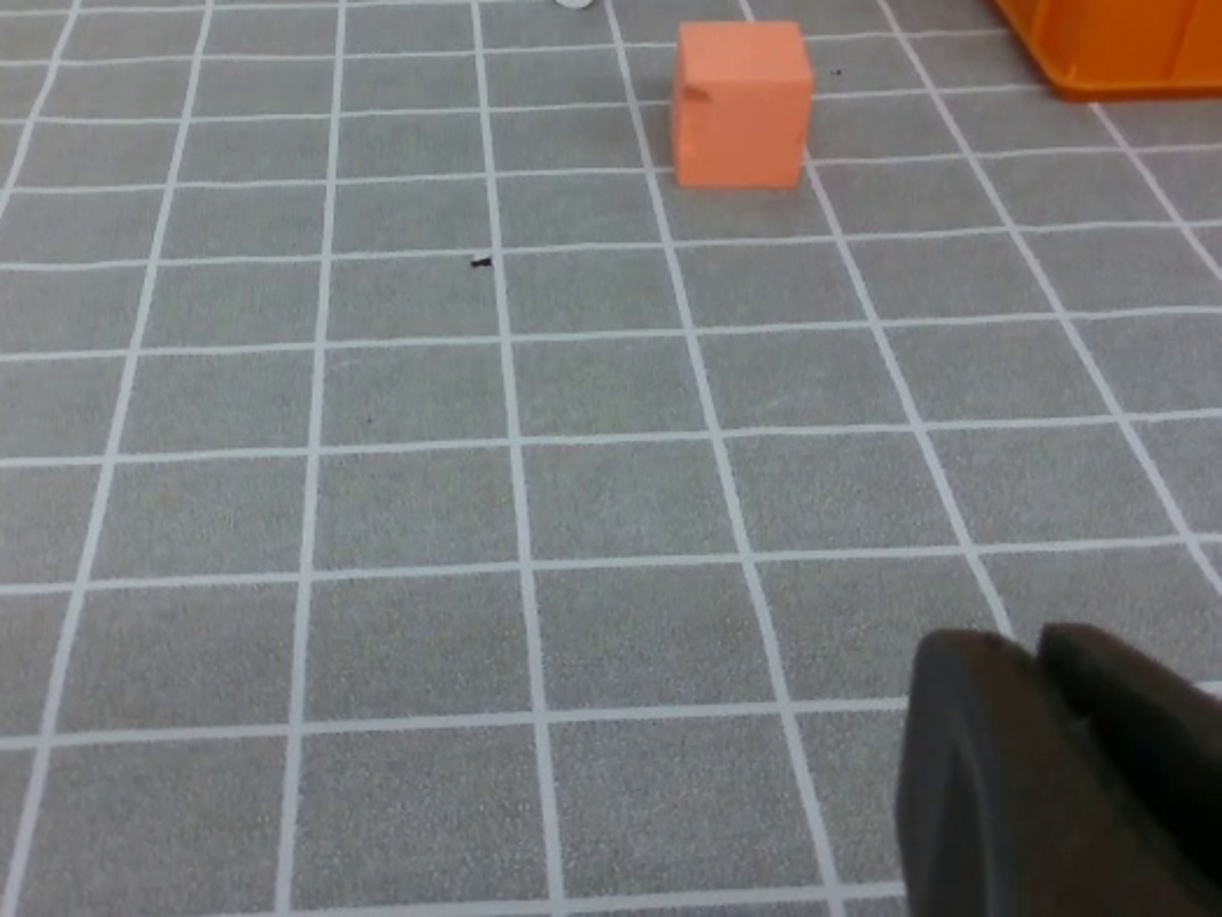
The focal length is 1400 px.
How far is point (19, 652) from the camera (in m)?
0.30
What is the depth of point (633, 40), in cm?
51.1
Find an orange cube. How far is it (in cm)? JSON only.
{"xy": [742, 87], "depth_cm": 41.2}
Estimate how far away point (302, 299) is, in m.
0.40
